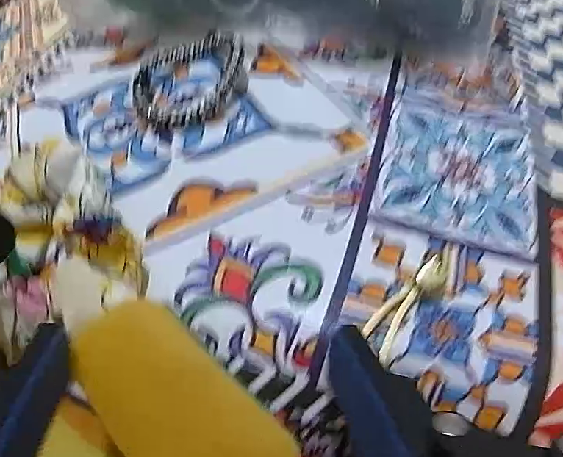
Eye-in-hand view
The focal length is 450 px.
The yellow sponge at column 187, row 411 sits 10.7 centimetres from the camera.
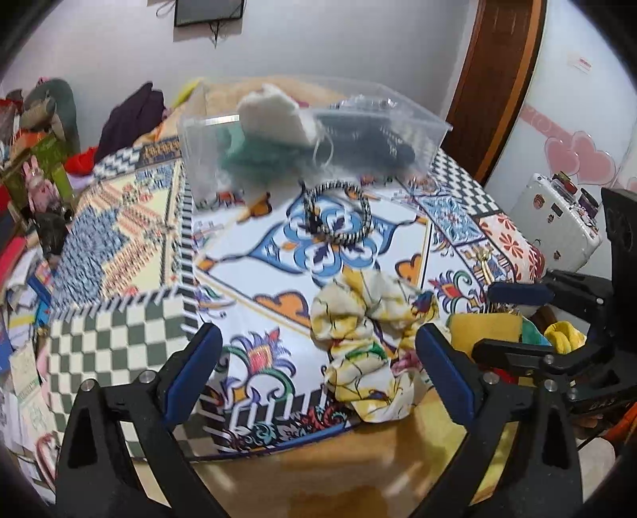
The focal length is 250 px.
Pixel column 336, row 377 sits 10.8 centimetres from the camera.
